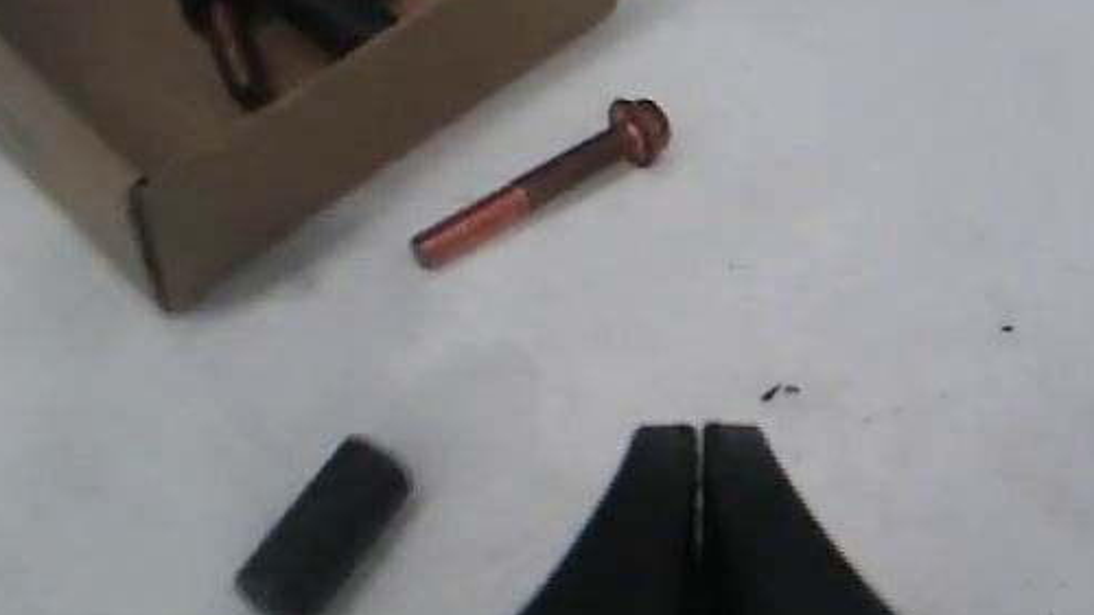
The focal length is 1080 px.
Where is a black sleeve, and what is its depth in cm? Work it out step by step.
Location: (322, 532)
Endpoints: (289, 505), (364, 565)
Size in pixels = √((364 − 289)² + (565 − 505)²) = 96 px
Real size ≈ 2.0 cm
Depth = focal length × real size / size in pixels = 1080 × 2.0 / 96 = 22.5 cm
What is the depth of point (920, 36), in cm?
35.2
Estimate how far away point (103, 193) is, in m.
0.226
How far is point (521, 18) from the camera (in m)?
0.284
